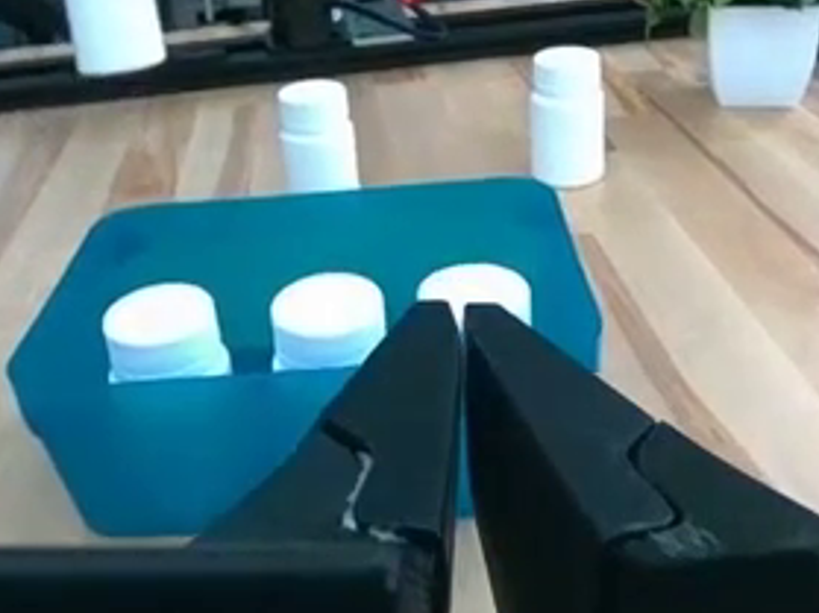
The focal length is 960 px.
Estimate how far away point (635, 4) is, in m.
0.774
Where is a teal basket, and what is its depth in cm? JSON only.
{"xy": [165, 447], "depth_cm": 29.1}
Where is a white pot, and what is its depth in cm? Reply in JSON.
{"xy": [764, 36], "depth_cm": 58.1}
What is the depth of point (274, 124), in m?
0.662
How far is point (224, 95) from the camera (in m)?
0.732
